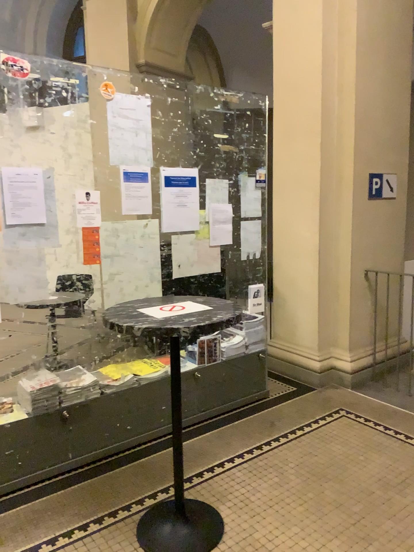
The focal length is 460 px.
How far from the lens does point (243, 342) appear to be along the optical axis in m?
3.61

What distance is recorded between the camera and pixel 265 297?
429cm

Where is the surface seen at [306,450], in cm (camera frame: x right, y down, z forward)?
(64, 116, 293)

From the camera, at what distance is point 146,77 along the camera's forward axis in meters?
2.85

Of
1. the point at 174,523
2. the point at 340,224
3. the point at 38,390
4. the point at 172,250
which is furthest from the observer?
the point at 340,224

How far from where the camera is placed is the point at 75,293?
2.73 m

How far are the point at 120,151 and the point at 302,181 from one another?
1764mm

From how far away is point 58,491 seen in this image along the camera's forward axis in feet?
8.44

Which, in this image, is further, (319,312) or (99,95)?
(319,312)

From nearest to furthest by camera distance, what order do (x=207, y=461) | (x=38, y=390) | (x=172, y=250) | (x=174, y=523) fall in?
(x=174, y=523)
(x=38, y=390)
(x=207, y=461)
(x=172, y=250)

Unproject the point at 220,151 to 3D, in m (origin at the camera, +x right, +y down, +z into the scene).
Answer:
(0.10, -0.85, 3.25)

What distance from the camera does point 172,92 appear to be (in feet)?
9.73

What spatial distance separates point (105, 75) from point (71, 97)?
0.27m

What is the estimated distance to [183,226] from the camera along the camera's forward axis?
3137 millimetres

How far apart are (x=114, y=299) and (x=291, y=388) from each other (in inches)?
74.6

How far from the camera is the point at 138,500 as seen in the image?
97.2 inches

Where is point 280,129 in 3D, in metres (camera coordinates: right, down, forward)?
(0.66, -1.25, 4.06)

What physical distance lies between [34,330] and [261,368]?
1.88 metres

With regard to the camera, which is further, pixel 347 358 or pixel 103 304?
pixel 347 358

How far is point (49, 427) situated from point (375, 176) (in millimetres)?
3244

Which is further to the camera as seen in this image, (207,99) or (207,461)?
(207,99)

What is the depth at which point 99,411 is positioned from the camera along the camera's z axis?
291 cm

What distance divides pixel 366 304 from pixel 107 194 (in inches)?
102
